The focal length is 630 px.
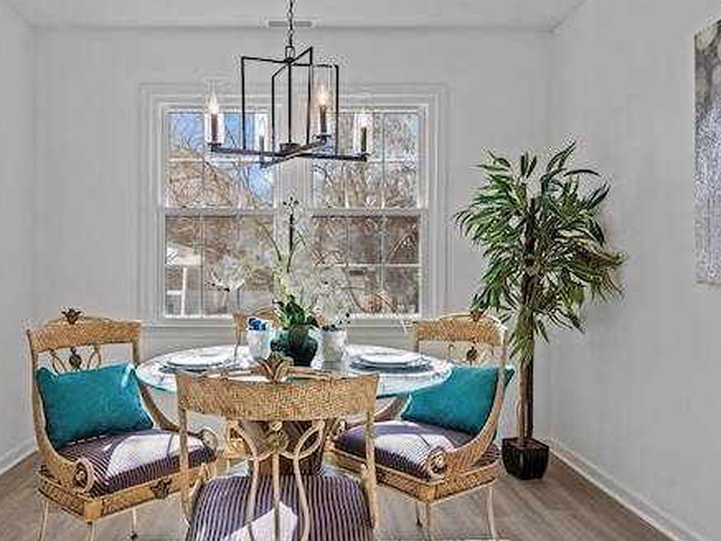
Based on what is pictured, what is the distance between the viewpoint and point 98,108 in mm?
3928

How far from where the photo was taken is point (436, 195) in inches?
165

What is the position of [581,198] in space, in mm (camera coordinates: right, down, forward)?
(1285, -421, 3848)

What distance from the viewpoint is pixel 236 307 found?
162 inches

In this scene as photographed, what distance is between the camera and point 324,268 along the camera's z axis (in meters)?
2.29

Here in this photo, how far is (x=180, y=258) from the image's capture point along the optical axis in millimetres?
4072

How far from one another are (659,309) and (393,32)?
2330 mm

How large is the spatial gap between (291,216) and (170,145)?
6.89 feet

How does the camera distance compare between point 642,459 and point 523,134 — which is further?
point 523,134

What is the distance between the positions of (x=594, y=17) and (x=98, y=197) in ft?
10.4

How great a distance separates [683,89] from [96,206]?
330 cm

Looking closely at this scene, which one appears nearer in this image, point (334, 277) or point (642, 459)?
point (334, 277)

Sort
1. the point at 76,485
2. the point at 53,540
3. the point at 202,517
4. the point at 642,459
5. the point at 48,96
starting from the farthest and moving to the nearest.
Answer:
the point at 48,96 > the point at 642,459 > the point at 53,540 > the point at 76,485 > the point at 202,517

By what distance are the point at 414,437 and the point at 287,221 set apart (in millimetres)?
969

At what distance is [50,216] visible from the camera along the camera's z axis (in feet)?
12.8

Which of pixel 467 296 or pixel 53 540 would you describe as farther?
pixel 467 296

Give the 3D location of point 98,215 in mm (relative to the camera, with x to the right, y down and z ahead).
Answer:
(-1695, -357, 3916)

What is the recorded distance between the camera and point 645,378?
320 centimetres

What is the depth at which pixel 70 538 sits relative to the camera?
2624mm

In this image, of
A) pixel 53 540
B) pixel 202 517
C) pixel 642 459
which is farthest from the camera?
pixel 642 459

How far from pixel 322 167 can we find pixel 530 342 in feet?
5.65

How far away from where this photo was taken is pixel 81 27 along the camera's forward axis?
152 inches

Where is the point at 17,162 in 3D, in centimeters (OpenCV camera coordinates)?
(-210, -66, 366)
